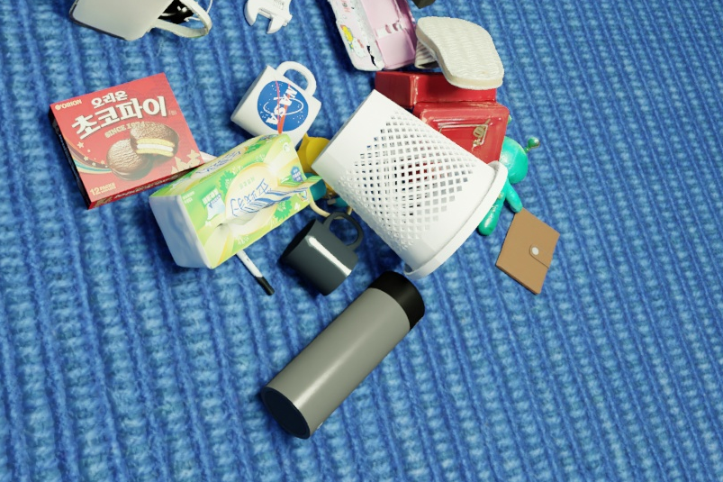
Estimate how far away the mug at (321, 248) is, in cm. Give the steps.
Endpoints: (353, 217), (304, 281)
Physical size: about 10.8 cm
Size in the image = sqrt((353 - 304)^2 + (281 - 217)^2) = 81 px
Focal length: about 830 px
Distance = focal length * physical size / size in the image = 830 * 10.8 / 81 = 110.7 cm
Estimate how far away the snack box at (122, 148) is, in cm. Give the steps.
Endpoints: (67, 158), (184, 118)
Physical size: about 15.7 cm
Size in the image = sqrt((184 - 67)^2 + (158 - 118)^2) = 124 px
Distance = focal length * physical size / size in the image = 830 * 15.7 / 124 = 105.1 cm
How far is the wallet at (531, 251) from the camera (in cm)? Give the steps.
Endpoints: (539, 219), (516, 281)
Physical size: about 10.6 cm
Size in the image = sqrt((539 - 516)^2 + (281 - 219)^2) = 66 px
Distance = focal length * physical size / size in the image = 830 * 10.6 / 66 = 133.3 cm
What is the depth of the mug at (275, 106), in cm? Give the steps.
Endpoints: (302, 64), (253, 135)
Physical size: about 12.0 cm
Size in the image = sqrt((302 - 253)^2 + (135 - 64)^2) = 86 px
Distance = focal length * physical size / size in the image = 830 * 12.0 / 86 = 115.8 cm
